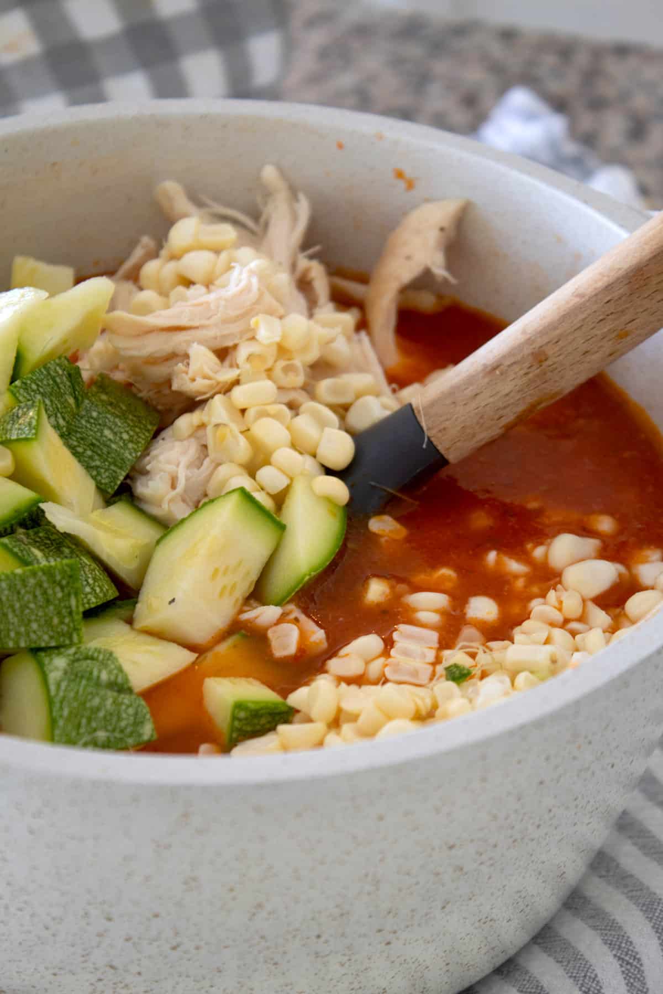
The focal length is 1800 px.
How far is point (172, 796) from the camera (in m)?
0.309
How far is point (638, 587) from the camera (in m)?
0.404
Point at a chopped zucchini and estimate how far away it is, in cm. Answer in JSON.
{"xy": [207, 569], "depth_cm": 38.1}
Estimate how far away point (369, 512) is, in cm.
42.2
